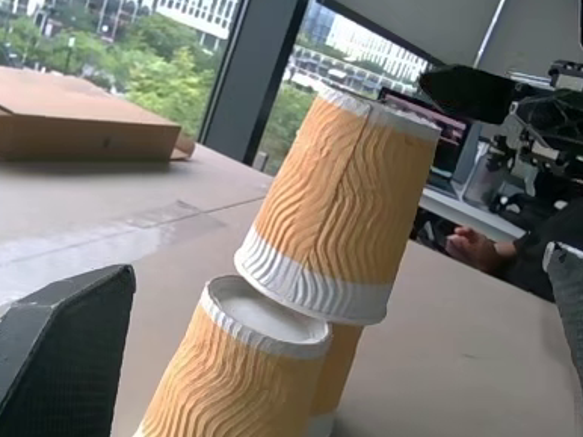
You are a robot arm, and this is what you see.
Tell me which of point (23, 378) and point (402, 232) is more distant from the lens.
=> Point (402, 232) is more distant.
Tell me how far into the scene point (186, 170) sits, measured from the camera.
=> It's 29 inches away.
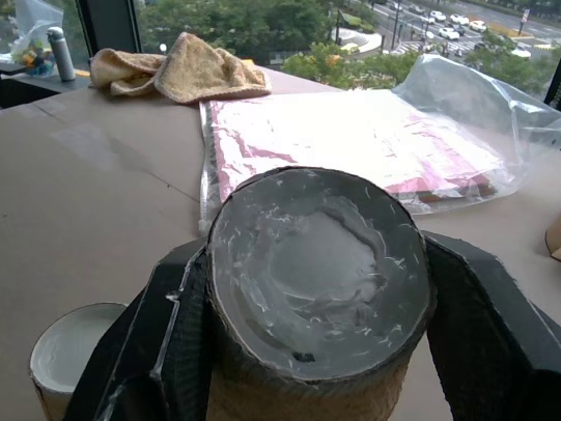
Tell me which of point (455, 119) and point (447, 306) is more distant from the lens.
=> Point (455, 119) is more distant.
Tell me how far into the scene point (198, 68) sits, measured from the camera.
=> It's 26 inches away.
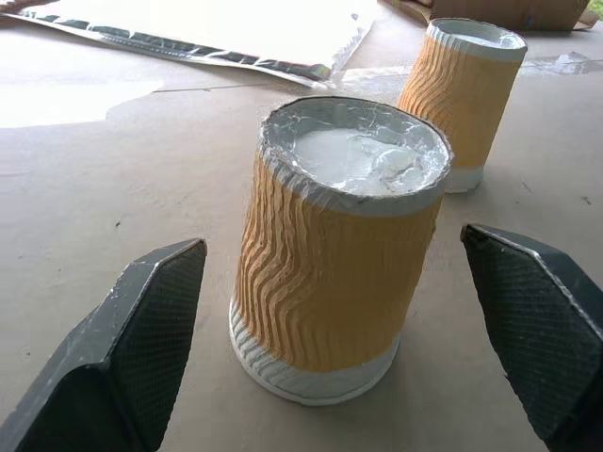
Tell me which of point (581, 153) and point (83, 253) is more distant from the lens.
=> Point (581, 153) is more distant.
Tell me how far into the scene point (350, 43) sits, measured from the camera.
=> It's 15 inches away.
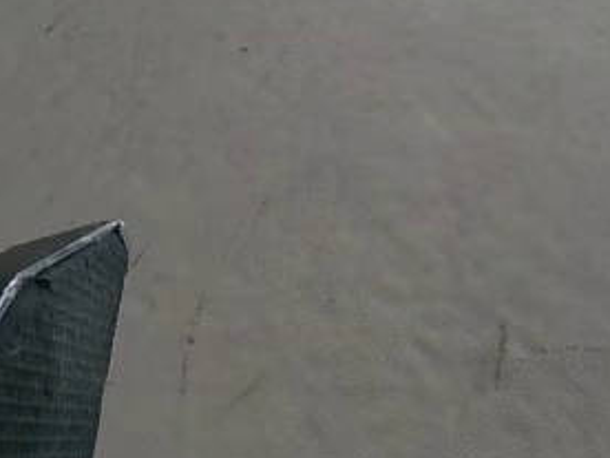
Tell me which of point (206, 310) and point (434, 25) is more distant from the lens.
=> Point (434, 25) is more distant.
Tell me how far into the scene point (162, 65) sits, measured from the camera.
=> It's 7 inches away.
